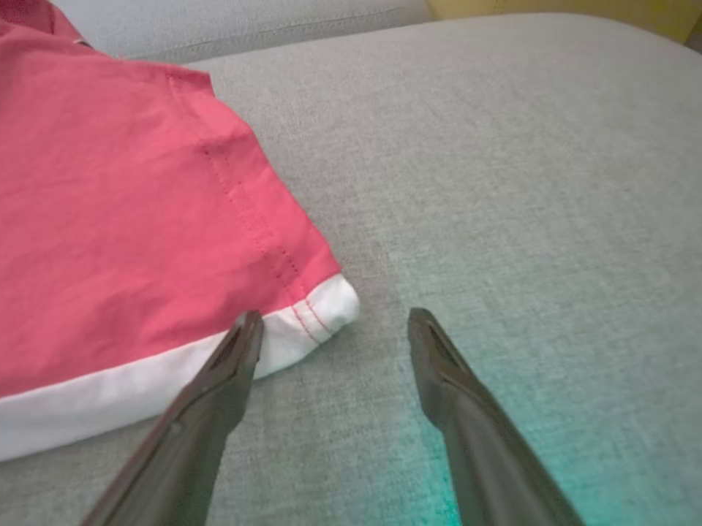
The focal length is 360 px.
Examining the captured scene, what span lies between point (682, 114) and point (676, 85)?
0.127 ft

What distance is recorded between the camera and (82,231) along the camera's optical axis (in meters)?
0.114

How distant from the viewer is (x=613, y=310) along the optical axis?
11.8 cm

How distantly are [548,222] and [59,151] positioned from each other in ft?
0.601

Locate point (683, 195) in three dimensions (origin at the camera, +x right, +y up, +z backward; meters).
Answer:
(0.135, 0.027, -0.152)

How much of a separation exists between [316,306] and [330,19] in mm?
431

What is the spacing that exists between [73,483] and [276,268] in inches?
3.18

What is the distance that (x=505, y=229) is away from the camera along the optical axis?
139 mm

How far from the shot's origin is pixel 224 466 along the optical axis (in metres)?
0.089

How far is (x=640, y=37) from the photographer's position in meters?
0.279

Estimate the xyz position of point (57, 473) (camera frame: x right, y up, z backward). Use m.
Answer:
(-0.080, -0.057, -0.087)

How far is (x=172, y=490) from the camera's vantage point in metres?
0.058

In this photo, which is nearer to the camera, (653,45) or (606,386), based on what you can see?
(606,386)

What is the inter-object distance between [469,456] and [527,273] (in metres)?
0.078

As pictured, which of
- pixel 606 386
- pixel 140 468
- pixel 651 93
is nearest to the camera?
pixel 140 468

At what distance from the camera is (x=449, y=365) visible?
3.30 inches

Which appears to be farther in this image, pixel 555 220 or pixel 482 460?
pixel 555 220

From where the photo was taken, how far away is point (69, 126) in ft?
0.432

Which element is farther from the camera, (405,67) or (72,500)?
(405,67)

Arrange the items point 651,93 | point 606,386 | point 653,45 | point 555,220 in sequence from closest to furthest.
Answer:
point 606,386 → point 555,220 → point 651,93 → point 653,45

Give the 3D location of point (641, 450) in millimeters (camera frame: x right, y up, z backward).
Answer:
(77, -49, -93)

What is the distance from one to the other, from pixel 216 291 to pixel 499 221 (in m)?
0.105

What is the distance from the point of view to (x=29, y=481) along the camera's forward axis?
0.085 metres
